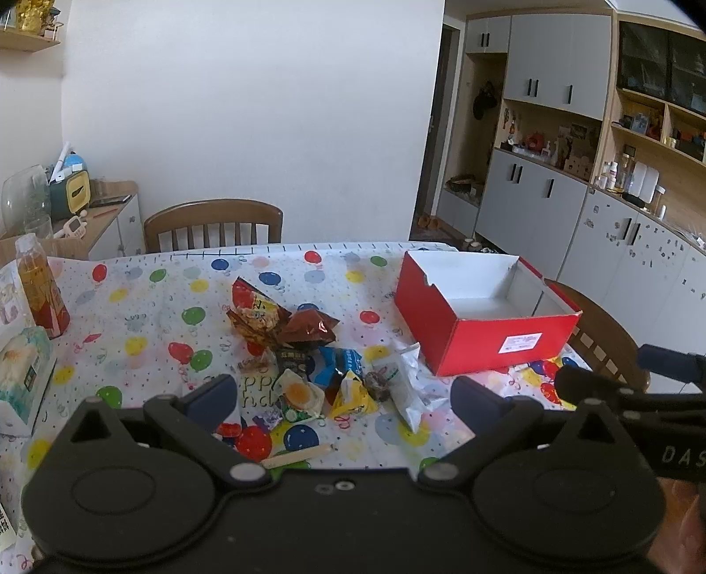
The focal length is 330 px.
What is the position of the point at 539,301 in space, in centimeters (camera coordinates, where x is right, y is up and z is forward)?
(38.2, -0.2, 57.2)

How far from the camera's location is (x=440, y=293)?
17.99 inches

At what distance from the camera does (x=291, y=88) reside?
1098mm

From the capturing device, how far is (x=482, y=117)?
8.952 ft

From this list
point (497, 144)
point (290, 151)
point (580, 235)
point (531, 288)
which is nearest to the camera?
point (531, 288)

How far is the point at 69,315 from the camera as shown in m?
0.453

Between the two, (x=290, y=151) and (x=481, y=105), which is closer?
(x=290, y=151)

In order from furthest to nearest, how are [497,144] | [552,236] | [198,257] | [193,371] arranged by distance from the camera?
[497,144]
[552,236]
[198,257]
[193,371]

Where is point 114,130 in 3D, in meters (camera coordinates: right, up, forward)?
(-0.913, 0.671, 0.924)

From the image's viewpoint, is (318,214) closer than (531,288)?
No

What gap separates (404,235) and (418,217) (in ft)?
5.886

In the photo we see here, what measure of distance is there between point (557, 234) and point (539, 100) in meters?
1.025

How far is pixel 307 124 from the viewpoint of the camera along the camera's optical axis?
120.3cm

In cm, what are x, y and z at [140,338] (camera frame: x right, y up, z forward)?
(-33.1, -6.1, 45.1)

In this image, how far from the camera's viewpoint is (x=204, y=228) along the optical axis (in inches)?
38.62

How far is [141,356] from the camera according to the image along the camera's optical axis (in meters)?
0.420

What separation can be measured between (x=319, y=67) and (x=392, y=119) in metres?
0.404

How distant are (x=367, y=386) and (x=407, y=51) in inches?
55.69

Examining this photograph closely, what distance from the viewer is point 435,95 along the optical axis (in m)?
2.737

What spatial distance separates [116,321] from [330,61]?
1.215 m

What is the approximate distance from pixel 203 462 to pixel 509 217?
107.82 inches

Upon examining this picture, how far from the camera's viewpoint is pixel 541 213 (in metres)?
2.027

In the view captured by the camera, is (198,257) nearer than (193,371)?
No
